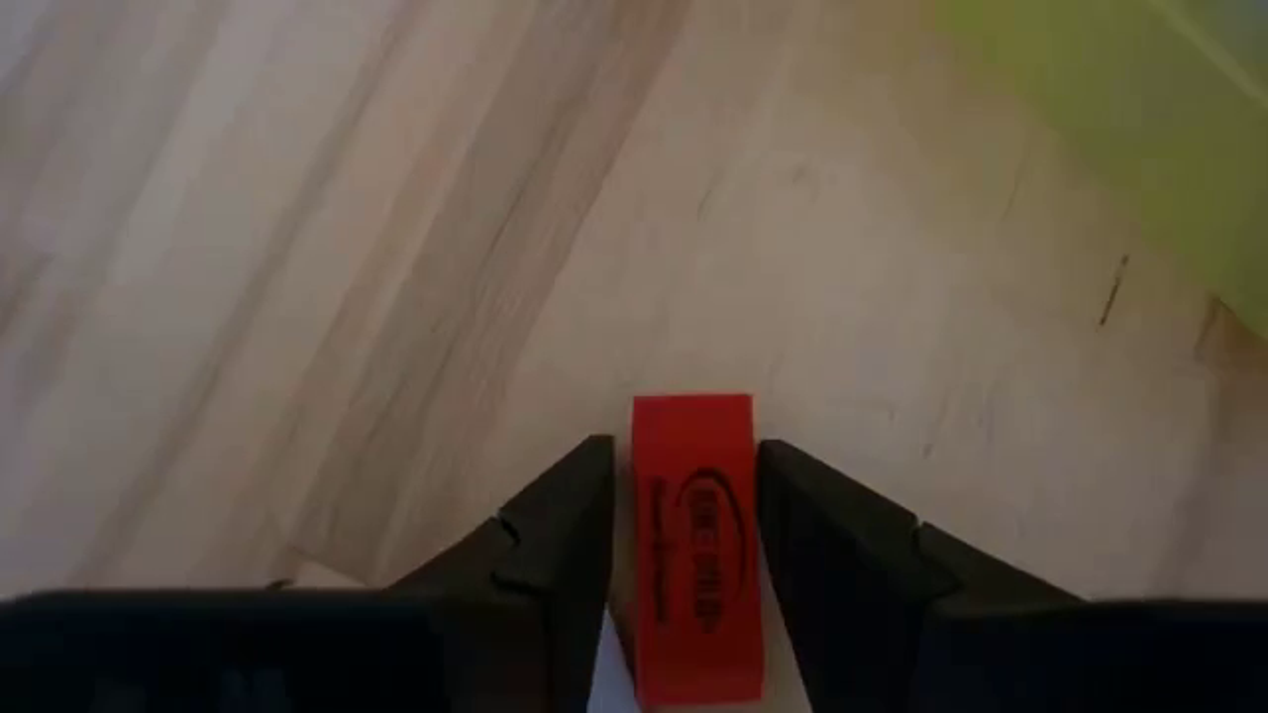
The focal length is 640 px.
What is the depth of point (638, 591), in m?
0.10
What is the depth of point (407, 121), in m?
0.12
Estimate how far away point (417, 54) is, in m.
0.12
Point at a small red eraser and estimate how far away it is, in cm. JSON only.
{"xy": [694, 452], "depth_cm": 10.0}
